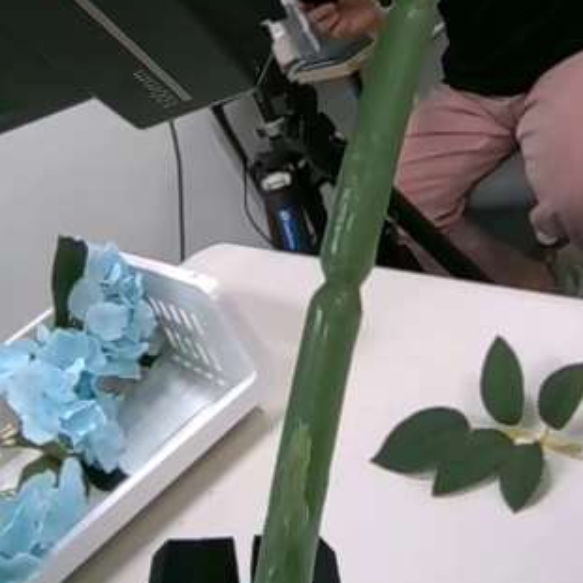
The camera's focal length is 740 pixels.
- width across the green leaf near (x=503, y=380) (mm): 27
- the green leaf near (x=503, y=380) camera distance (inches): 19.0
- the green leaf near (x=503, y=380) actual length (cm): 5.6
